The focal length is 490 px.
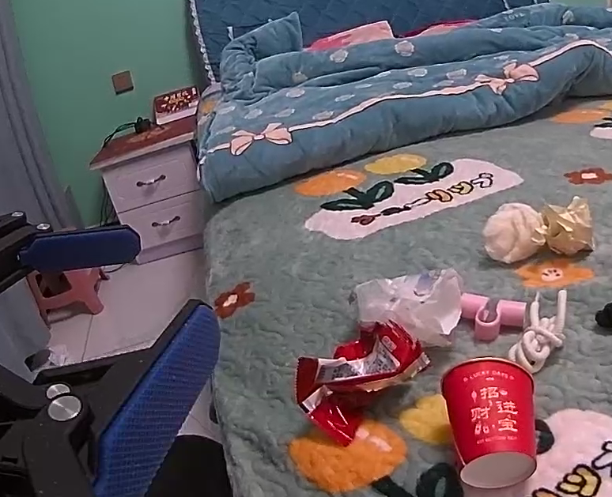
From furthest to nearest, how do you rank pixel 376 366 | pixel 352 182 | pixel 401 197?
pixel 352 182 → pixel 401 197 → pixel 376 366

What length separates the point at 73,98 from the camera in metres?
1.944

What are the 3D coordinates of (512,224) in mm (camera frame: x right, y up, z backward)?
(233, 23, -520)

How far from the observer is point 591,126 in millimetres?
830

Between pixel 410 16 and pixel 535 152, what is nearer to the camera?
pixel 535 152

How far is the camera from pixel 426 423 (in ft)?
1.215

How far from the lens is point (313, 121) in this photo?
0.964 m

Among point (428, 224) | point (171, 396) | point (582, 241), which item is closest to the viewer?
point (171, 396)

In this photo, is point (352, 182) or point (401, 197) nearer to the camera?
point (401, 197)

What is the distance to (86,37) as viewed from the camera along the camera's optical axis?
184.8cm

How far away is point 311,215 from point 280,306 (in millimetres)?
245

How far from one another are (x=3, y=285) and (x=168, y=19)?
2019mm

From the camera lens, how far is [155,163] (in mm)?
1751

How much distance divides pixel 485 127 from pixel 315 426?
0.775 meters

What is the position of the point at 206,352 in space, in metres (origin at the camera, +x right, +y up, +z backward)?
(-0.024, -0.025, -0.114)

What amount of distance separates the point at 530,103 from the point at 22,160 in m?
1.761

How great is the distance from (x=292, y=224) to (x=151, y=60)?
1.551 metres

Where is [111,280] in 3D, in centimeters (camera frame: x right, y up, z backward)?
(-78.9, -15.2, -187.0)

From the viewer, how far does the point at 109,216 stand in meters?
2.192

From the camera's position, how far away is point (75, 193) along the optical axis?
2.120 m

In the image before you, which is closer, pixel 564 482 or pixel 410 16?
pixel 564 482

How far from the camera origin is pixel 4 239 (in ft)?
0.641

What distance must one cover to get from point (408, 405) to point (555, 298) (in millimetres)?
194
